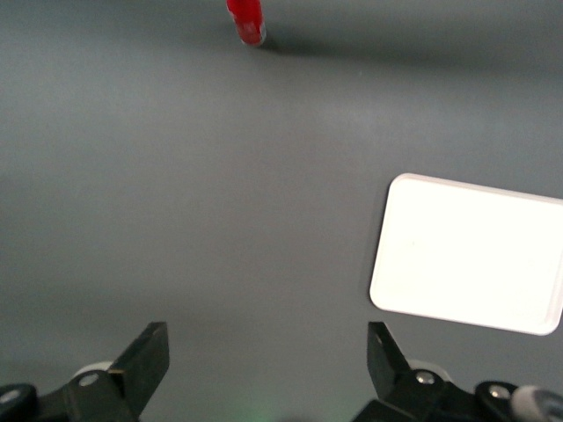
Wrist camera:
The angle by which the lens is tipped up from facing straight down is 4 deg.
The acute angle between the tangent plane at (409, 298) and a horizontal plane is 0 deg.
